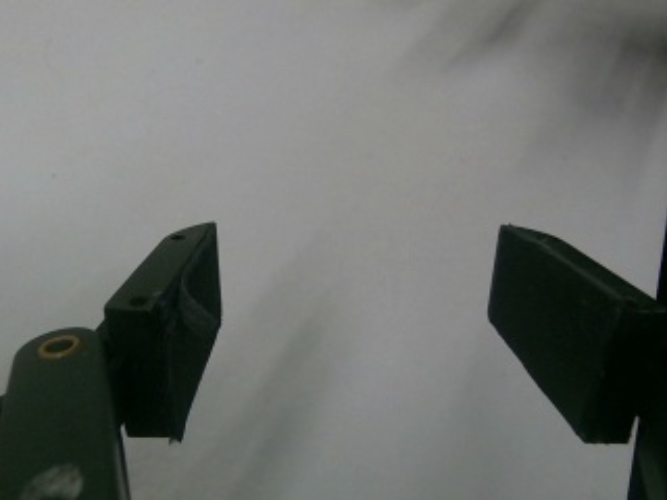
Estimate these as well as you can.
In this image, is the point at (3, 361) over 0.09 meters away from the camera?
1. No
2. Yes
2
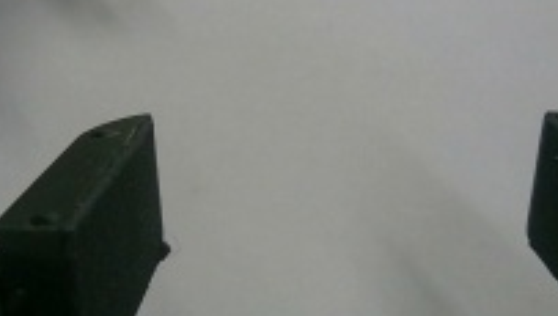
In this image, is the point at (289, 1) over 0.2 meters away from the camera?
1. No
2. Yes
2
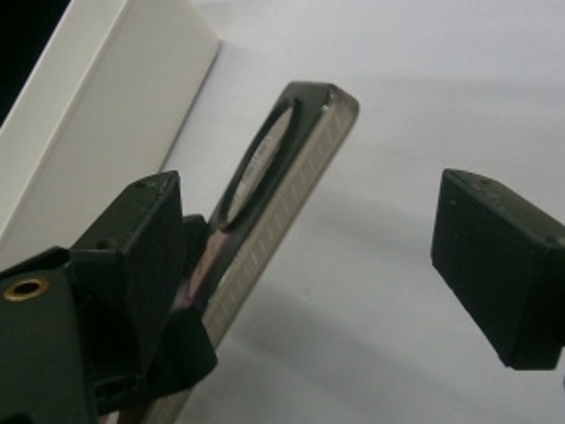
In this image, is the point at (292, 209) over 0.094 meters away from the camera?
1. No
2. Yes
2
